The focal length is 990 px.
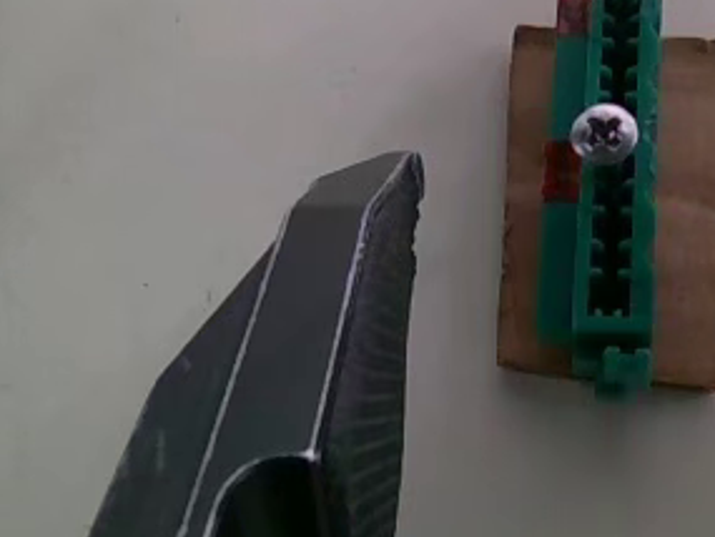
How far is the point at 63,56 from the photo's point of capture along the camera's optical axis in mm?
148

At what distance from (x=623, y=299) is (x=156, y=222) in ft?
0.21

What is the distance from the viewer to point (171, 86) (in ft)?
0.46

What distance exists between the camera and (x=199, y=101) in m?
0.14

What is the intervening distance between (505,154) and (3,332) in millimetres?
68

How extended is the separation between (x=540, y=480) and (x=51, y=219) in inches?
2.90

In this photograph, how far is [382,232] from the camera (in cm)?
8.3

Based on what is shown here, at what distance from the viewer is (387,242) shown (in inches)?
3.37

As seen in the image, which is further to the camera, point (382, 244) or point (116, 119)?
point (116, 119)

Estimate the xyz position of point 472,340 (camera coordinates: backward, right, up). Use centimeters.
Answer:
(-12.0, 1.4, -0.9)

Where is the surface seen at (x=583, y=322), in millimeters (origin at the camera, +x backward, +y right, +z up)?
(-104, 24, -6)

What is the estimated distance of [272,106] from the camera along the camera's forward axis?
0.14 meters

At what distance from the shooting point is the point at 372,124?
0.434 feet

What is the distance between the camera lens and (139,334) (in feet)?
0.43

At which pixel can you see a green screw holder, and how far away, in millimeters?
[610, 169], 107 millimeters

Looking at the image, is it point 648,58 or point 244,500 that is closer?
point 244,500

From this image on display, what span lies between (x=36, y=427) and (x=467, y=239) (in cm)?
5.8

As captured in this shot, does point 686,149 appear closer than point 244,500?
No
